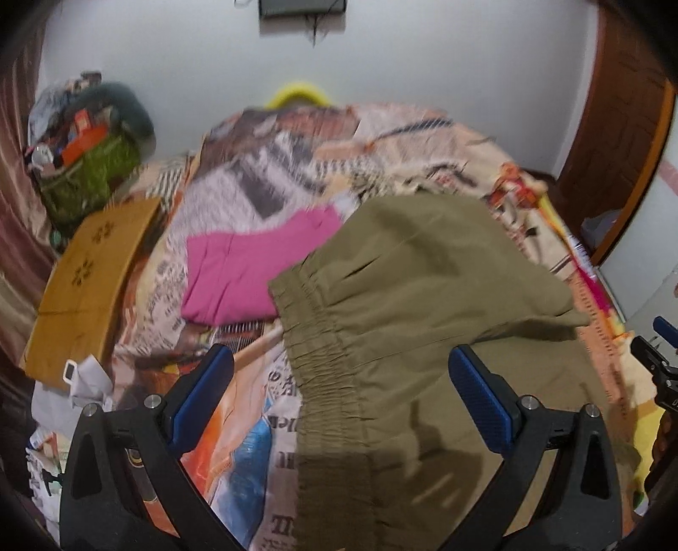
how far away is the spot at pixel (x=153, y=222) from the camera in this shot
The spot at pixel (x=153, y=222) is at a depth of 51.3 cm.
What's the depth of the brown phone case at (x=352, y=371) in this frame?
This image doesn't seem to have a brown phone case in it.
